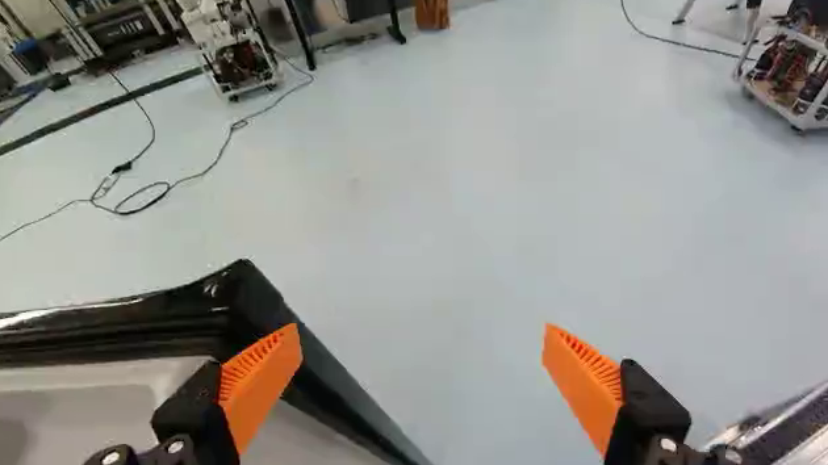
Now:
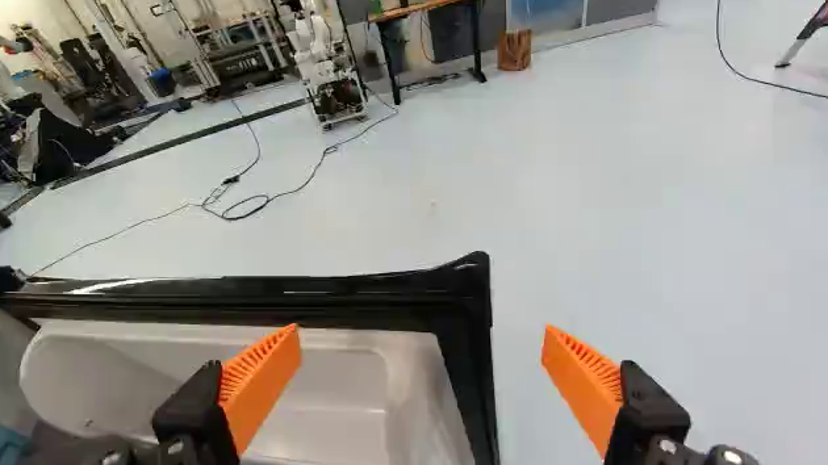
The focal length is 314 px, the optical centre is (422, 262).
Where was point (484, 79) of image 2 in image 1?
[403, 40]
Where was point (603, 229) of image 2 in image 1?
[519, 191]
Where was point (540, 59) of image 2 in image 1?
[459, 18]
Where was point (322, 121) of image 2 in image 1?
[226, 91]
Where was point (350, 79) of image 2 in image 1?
[252, 41]
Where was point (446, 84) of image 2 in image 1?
[363, 46]
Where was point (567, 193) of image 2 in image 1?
[485, 158]
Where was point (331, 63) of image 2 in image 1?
[227, 24]
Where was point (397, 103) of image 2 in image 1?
[312, 68]
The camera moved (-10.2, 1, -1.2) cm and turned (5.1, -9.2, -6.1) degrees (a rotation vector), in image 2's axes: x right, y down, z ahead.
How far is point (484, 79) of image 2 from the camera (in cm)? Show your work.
Same point in image 1: (403, 40)
Lens distortion: small
With the camera's turn undone = (403, 40) rotated by (-5.1, 9.2, 6.1) degrees = (474, 80)
Parallax in x = 474 - 484 = -10 px
Pixels from centre = 474 - 422 = 52 px
Depth = (focal length * move right - pixels from centre * move ahead) / parallax = (314 * (-10.2) - 52 * (-1.2)) / (-10) = (-3202.8 - (-62.4)) / (-10) = -3140.4 / (-10) = 314.0 cm
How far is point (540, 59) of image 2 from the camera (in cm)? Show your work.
Same point in image 1: (459, 18)
Lens distortion: small
With the camera's turn undone = (459, 18) rotated by (-5.1, 9.2, 6.1) degrees = (532, 60)
Parallax in x = 532 - 540 = -8 px, too small to triangulate
Depth ~ 332.2 cm
